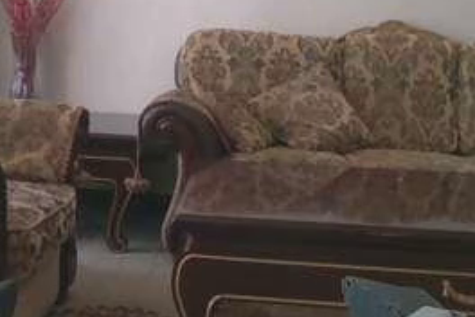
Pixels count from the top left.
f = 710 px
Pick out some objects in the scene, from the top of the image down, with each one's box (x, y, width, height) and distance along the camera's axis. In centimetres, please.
- glass vase: [9, 45, 27, 54], 360.9 cm
- patterned throw pillow: [250, 67, 119, 86], 315.7 cm
- wooden side table: [76, 112, 73, 140], 296.9 cm

